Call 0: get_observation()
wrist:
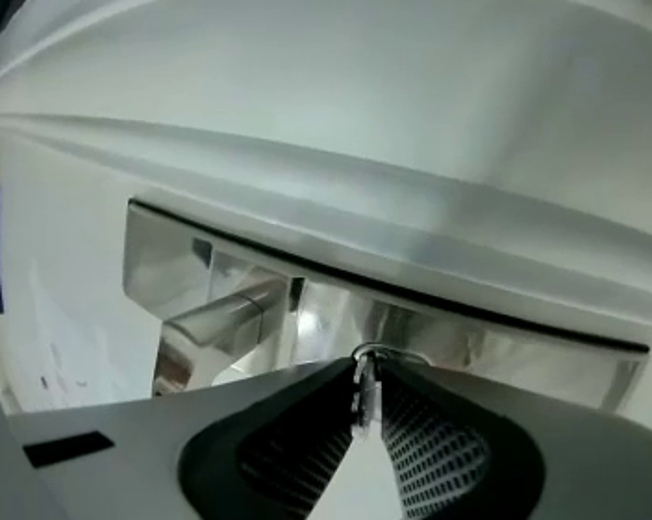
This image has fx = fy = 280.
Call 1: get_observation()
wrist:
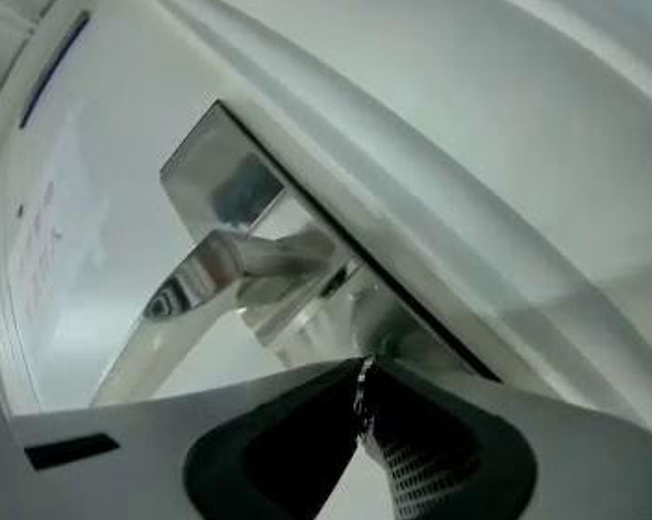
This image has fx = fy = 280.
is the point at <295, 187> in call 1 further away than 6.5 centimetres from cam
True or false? true
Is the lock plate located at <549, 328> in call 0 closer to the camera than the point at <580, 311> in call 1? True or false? false
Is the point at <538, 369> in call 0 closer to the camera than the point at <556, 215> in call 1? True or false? false
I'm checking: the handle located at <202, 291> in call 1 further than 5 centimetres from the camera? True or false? true
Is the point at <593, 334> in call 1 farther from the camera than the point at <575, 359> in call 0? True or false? false
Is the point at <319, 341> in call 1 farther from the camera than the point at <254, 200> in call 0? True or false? true
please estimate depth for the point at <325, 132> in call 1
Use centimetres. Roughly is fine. roughly 11 centimetres
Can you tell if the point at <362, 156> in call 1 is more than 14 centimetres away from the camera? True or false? false
